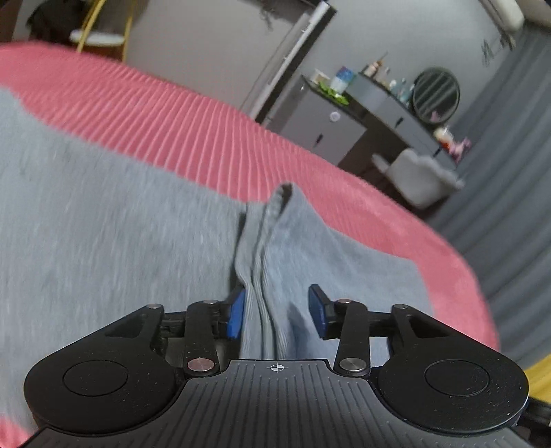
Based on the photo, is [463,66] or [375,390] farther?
[463,66]

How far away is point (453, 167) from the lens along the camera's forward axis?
4.930ft

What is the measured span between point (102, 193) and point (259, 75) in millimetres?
1699

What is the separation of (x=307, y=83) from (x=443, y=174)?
0.91 metres

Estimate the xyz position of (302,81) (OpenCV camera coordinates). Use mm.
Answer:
(150, -844, 1331)

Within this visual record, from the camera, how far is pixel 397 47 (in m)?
1.27

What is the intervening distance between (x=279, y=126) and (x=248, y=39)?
690 millimetres

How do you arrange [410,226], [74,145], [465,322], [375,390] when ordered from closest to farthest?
1. [375,390]
2. [74,145]
3. [465,322]
4. [410,226]

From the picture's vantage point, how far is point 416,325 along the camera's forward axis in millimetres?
81

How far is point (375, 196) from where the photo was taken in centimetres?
58.3

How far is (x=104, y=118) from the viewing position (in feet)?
0.82

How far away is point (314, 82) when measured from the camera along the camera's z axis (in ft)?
4.57

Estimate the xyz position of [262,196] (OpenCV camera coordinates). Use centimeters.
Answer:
(-1.8, -3.8, 32.0)

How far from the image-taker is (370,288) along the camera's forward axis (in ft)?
0.83

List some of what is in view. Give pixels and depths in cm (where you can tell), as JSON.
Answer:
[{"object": "grey pants", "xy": [114, 241], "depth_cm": 15.9}, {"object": "round mirror", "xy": [436, 94]}, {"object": "pale chair", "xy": [418, 179], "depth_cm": 131.0}, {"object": "grey cabinet", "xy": [320, 127], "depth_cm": 134.0}, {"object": "pink ribbed bedspread", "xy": [179, 131], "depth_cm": 32.0}]

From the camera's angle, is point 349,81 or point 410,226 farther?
point 349,81

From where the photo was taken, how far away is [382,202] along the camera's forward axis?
1.922ft

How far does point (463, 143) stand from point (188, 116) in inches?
75.80
